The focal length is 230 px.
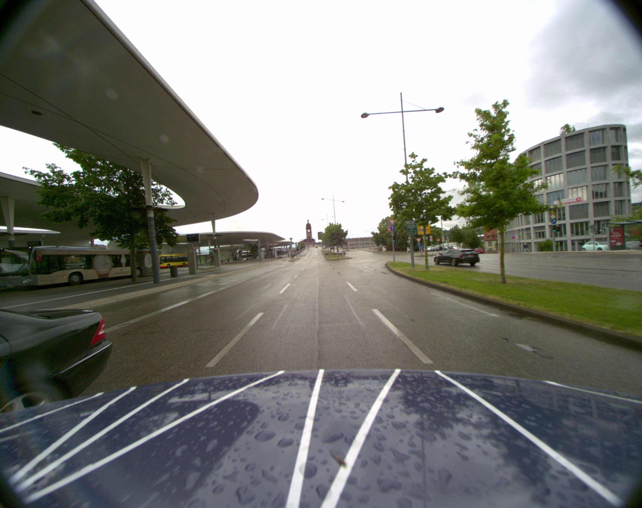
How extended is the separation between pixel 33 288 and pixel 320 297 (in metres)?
22.9

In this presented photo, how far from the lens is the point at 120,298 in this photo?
8.98m

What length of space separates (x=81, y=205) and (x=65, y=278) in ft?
24.4

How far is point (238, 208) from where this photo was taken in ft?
90.3

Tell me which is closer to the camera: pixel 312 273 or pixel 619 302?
pixel 619 302

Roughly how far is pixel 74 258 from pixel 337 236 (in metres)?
34.6

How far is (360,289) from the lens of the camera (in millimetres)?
10139

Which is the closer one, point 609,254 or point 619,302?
point 619,302

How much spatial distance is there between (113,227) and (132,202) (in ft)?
6.47

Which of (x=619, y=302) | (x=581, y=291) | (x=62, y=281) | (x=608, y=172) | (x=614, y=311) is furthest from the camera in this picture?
(x=608, y=172)

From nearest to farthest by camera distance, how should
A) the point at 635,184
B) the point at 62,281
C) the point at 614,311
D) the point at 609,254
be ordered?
the point at 635,184 → the point at 614,311 → the point at 62,281 → the point at 609,254

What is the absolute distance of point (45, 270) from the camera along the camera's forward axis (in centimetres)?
1611

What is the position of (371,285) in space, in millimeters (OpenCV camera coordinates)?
(2432, 1449, 11147)

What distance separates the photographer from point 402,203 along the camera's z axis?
49.5ft

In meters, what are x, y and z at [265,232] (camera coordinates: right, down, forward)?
(-15.47, -6.51, 61.56)

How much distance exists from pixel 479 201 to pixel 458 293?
330 centimetres

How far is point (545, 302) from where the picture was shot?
19.9 feet

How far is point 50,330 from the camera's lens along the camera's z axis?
2.36 metres

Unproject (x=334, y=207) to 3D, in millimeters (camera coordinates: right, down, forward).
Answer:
(2682, -10312, 47443)

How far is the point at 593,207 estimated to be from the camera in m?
46.2

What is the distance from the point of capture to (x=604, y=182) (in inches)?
1775

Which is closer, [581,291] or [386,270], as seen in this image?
[581,291]

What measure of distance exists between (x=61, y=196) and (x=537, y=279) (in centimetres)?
2670
